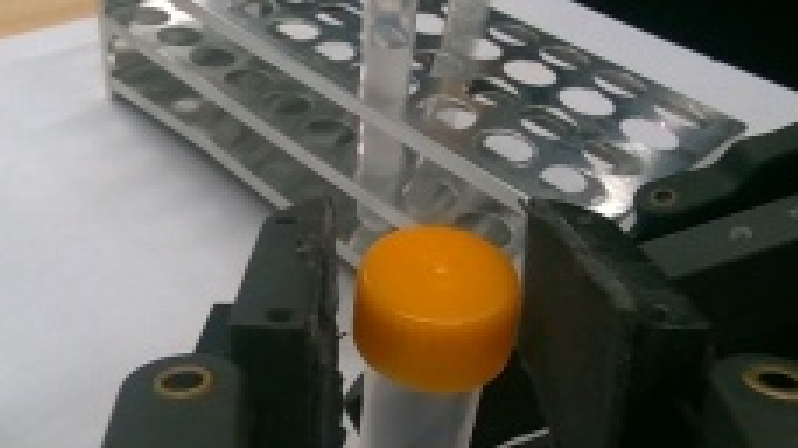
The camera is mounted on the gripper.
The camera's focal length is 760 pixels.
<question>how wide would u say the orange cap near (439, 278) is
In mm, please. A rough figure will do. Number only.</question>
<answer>21</answer>
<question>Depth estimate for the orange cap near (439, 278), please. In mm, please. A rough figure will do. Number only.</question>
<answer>100</answer>
